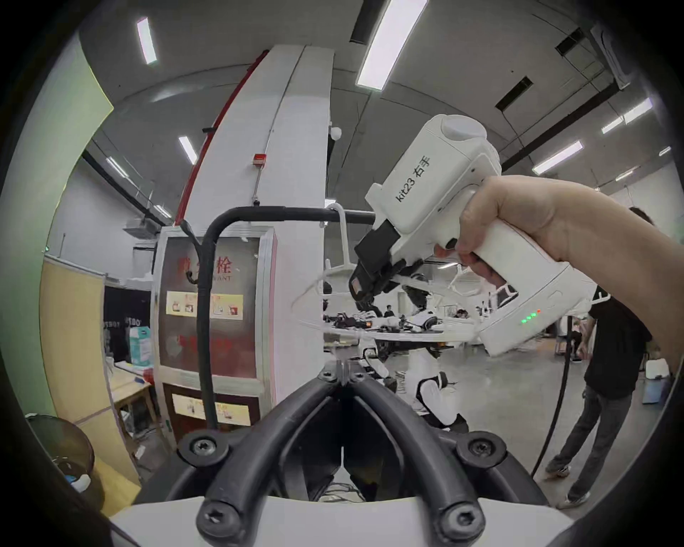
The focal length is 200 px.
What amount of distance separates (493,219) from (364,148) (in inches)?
166.67

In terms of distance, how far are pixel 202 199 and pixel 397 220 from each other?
150.1 cm

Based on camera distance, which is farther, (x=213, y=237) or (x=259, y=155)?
(x=259, y=155)

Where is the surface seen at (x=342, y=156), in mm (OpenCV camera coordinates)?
(-7, -2468, 3791)

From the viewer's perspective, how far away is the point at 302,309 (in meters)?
1.176

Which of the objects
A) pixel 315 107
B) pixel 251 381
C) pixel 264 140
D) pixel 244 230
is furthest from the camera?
pixel 315 107

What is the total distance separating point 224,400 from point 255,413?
170mm

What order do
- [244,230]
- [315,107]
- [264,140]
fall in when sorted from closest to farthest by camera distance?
[244,230], [264,140], [315,107]

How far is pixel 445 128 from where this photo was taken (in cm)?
11.9

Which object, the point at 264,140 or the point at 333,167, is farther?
the point at 333,167

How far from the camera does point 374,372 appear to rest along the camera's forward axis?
2.681 metres

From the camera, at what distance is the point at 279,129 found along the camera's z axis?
4.540 ft

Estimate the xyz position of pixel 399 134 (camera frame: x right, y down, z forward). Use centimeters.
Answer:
(105.4, -260.1, 310.8)

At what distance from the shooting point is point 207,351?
251 millimetres

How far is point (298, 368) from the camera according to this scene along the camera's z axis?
1.098 metres

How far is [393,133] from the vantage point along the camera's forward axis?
121.27 inches

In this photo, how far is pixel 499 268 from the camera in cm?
12.0

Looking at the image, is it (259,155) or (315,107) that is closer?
(259,155)

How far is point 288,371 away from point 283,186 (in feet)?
3.953

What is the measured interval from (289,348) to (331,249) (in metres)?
5.379

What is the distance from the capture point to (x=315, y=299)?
1.207 meters

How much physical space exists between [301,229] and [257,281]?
487mm

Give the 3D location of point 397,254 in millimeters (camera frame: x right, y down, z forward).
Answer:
(50, -18, 180)
